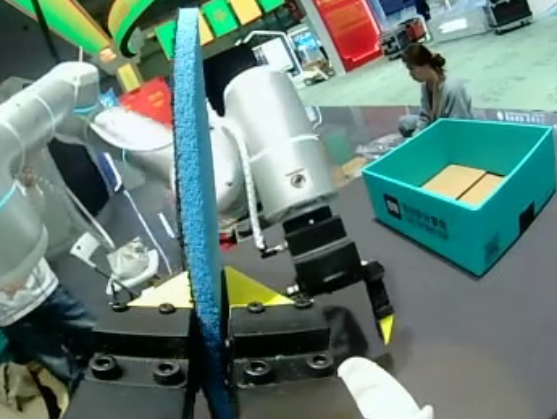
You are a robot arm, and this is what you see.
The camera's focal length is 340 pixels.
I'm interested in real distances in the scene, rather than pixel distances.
Point (x=352, y=292) lies at a distance from point (x=314, y=25) of about 26 feet.
The depth of point (x=352, y=292) is 2 feet.
Taking point (x=262, y=112) as the reference, point (x=314, y=25) is farther away by 22 feet.
In this image, the depth of point (x=486, y=5) is roughly 15 feet.
The range from the camera to point (x=141, y=270) is 6 feet.
Along the camera's viewing axis, point (x=397, y=20) is 23 feet out.
